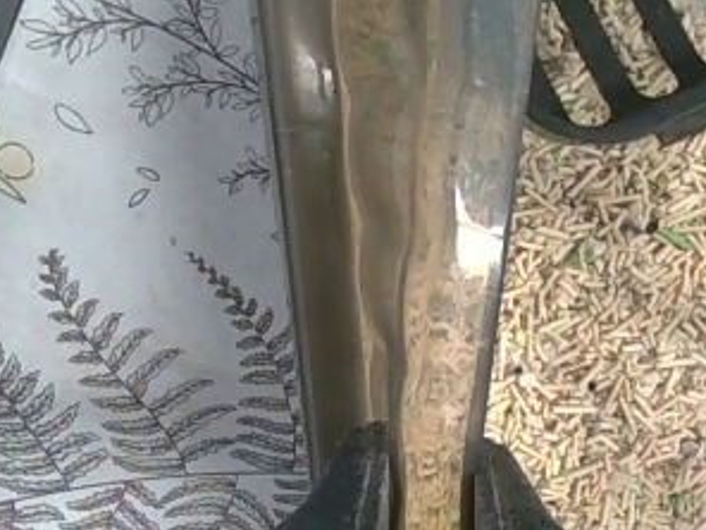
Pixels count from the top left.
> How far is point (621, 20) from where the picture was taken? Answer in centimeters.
21.3 centimeters
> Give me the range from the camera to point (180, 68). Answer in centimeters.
20.4 centimeters
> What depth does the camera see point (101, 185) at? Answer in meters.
0.201 meters
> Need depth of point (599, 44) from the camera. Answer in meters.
0.189 meters
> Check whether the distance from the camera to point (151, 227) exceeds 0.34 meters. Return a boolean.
false
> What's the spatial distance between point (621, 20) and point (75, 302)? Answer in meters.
0.135 meters
